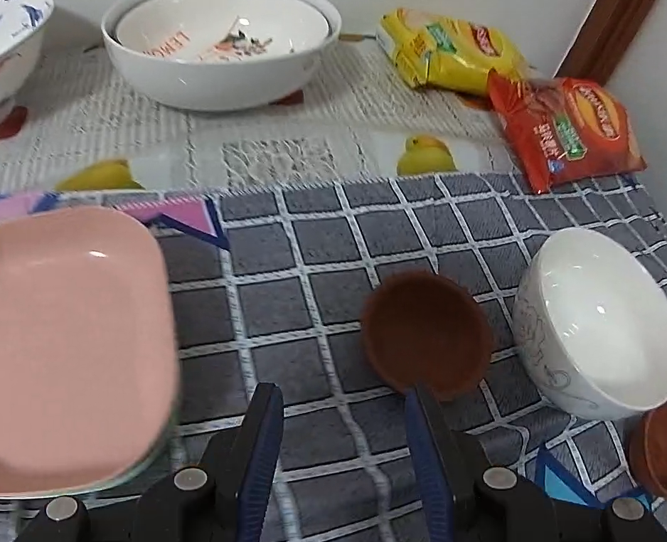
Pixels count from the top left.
Query: Do you think the pink plate at x=42, y=351 or pixel x=568, y=459 is closer to the camera?
Result: pink plate at x=42, y=351
Query: Do you think pixel x=552, y=23 or pixel x=496, y=473 is closer to the camera?
Result: pixel x=496, y=473
Query: Do you think pixel x=493, y=535 or pixel x=273, y=264 is closer to the camera?
Result: pixel x=493, y=535
